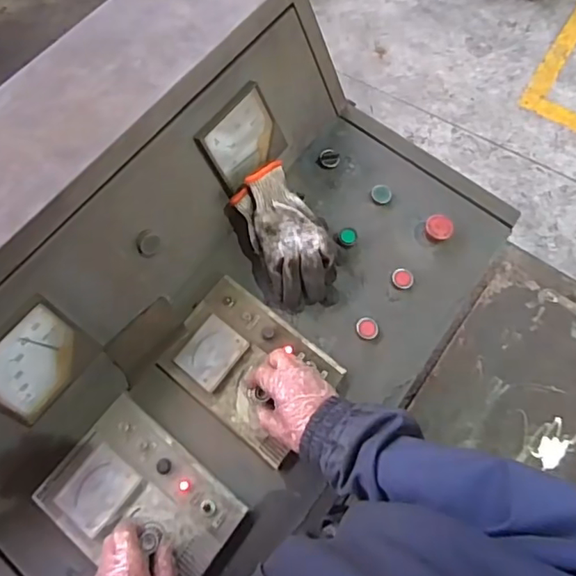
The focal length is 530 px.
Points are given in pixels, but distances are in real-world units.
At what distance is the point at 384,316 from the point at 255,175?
0.27 m

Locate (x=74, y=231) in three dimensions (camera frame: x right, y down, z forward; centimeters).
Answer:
(-23.7, -6.5, 57.0)

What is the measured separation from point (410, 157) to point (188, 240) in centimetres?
39.8

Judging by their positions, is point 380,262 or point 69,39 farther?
point 380,262

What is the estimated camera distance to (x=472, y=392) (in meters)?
1.47

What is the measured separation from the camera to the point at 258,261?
76.2cm

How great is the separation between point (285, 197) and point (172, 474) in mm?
371

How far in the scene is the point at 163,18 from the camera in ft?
2.10

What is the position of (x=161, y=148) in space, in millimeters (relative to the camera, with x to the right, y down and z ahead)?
(-156, -171, 615)

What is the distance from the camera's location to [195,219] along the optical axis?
697 mm

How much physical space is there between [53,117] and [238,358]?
0.38 m

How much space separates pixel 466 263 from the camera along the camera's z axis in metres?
0.79

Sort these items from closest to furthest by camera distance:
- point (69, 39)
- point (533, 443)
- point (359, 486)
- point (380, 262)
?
point (359, 486), point (69, 39), point (380, 262), point (533, 443)

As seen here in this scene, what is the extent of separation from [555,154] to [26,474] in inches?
101.85

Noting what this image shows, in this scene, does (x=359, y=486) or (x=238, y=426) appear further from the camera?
(x=238, y=426)

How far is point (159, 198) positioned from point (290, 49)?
0.30 meters

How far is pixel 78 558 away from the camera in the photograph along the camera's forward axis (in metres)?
0.63

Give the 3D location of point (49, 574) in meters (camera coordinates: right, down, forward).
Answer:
(-0.266, 0.308, 0.628)

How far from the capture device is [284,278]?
2.359ft

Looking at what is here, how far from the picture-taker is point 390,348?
76.7cm

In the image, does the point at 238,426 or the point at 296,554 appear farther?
the point at 238,426

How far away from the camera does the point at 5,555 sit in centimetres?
63.1

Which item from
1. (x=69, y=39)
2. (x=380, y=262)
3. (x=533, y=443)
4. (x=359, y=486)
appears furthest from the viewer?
(x=533, y=443)
